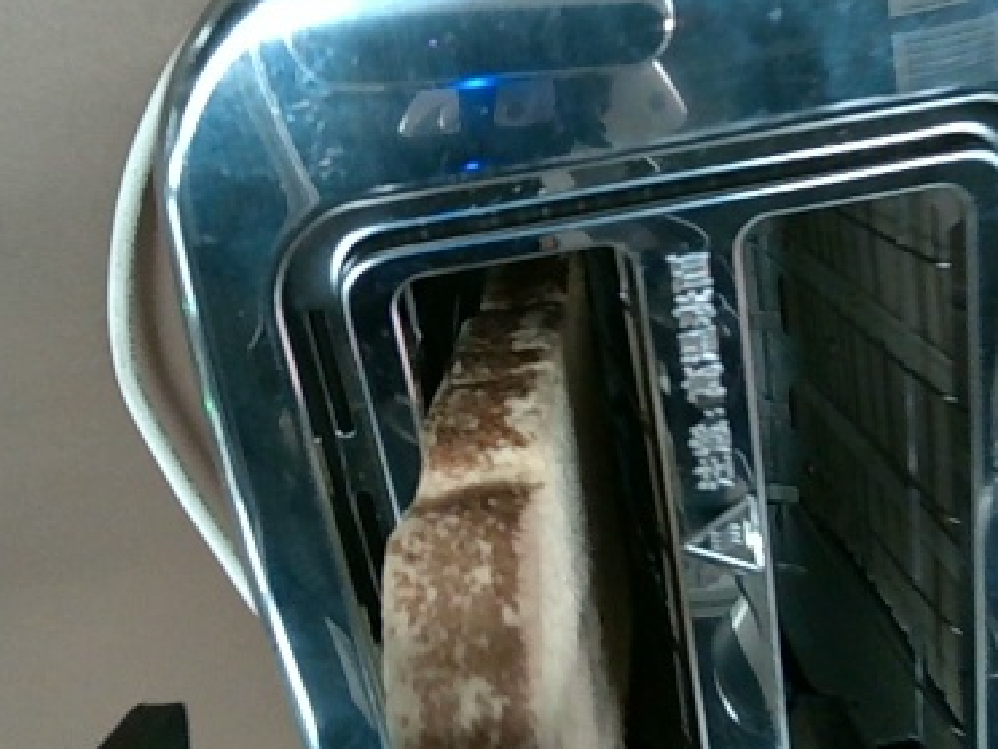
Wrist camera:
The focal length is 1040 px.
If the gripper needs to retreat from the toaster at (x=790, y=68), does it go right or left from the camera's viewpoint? left
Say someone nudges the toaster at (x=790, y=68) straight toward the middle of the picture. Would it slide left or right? left
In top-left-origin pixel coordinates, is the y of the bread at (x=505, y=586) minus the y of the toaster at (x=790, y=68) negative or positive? positive
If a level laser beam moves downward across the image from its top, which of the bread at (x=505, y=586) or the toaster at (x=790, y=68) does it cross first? the toaster
